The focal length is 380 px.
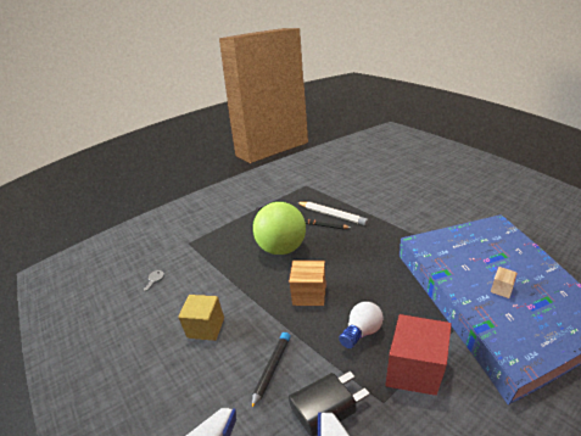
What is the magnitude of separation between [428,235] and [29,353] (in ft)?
1.692

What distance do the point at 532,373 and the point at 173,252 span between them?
0.464m

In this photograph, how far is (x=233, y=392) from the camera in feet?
1.066

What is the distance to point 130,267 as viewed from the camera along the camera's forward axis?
0.507m

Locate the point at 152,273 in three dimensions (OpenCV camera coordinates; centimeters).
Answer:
(-18.3, 7.1, 48.5)

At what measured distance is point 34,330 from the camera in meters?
0.409

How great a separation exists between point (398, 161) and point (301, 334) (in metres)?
0.454

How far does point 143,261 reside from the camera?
51.6 centimetres

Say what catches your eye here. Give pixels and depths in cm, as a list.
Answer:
- block [418,355]: 28.3 cm
- charger [325,401]: 28.2 cm
- pen [271,368]: 33.5 cm
- cube [307,283]: 39.5 cm
- book [517,324]: 31.4 cm
- bulb [362,323]: 34.8 cm

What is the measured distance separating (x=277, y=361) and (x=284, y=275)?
0.133 metres

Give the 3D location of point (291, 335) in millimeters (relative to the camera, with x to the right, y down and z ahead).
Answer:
(0, 119, 379)

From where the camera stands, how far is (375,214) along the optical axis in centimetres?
55.9

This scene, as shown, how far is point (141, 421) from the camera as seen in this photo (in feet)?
0.985

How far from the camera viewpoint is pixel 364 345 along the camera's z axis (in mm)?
356

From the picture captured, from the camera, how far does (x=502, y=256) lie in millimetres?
403
